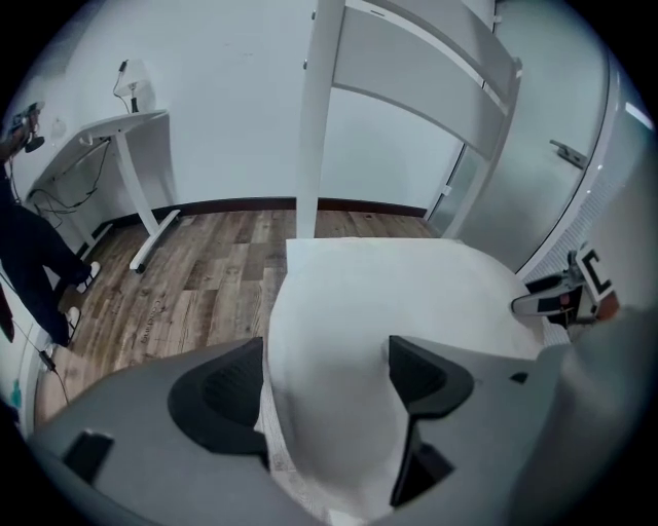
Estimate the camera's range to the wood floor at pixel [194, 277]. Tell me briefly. 64.8 cm.
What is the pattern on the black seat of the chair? The seat is white, not black, and appears plain.
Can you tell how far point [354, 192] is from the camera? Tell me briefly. 118.2 cm from the camera.
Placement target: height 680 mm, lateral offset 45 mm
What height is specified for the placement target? 680 mm
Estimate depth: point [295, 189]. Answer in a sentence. That's 108.9 cm.
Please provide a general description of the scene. A white chair stands on a wood-look floor directly in front of a gripper with black fingertips. To the left, a person in dark trousers stands beside a white desk that holds a lamp. A door with a metal handle is visible on the right, next to a plain white wall.
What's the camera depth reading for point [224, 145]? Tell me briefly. 74.6 cm or so.
